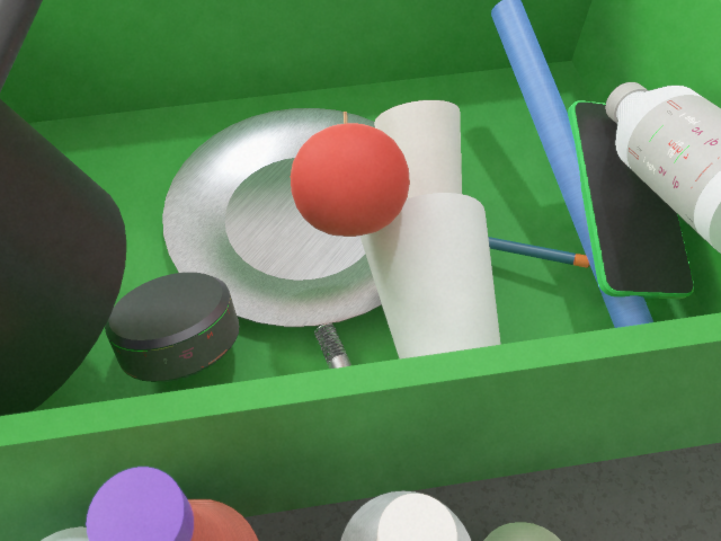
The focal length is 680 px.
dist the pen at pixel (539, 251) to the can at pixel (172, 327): 27 cm
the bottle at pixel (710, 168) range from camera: 39 cm
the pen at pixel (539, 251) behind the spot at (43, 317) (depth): 20 cm
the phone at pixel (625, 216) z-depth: 49 cm
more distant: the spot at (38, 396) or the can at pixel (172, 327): the can at pixel (172, 327)
